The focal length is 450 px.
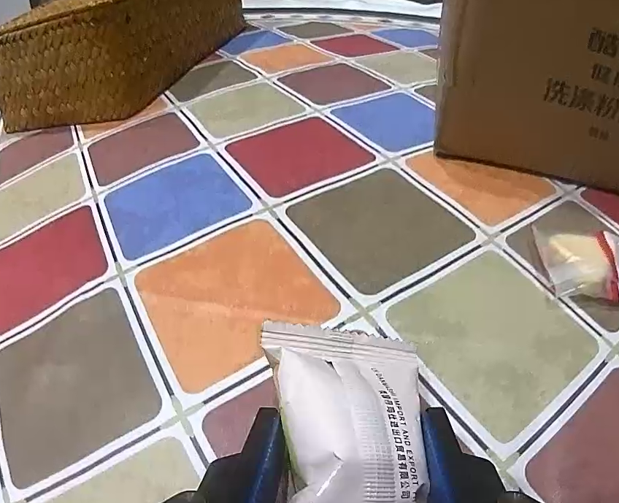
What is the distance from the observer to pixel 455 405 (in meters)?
0.135

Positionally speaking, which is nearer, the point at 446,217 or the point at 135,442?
the point at 135,442

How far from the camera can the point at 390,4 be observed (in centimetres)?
56.0

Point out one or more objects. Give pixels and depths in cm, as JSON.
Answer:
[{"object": "table", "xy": [79, 394], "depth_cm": 14.4}, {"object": "woven basket", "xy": [115, 36], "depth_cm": 26.7}, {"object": "white snack packet", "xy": [349, 431], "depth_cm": 9.7}]

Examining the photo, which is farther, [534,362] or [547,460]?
[534,362]

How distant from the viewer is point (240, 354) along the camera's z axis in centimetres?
15.5

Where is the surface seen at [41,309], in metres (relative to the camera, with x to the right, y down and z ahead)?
(-0.121, 0.022, 0.175)

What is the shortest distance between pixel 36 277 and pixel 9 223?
67 millimetres

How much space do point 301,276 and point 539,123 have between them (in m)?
0.149

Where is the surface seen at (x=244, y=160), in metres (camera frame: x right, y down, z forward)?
(-0.037, -0.051, 0.249)

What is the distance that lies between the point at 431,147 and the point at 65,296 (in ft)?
0.689

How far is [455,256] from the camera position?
7.33 inches

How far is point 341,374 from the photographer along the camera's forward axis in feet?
0.367

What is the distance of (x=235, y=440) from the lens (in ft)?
0.429

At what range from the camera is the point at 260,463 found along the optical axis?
8.6 centimetres

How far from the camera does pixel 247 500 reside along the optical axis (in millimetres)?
74

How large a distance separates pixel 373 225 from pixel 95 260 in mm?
131

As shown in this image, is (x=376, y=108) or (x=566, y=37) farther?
(x=376, y=108)
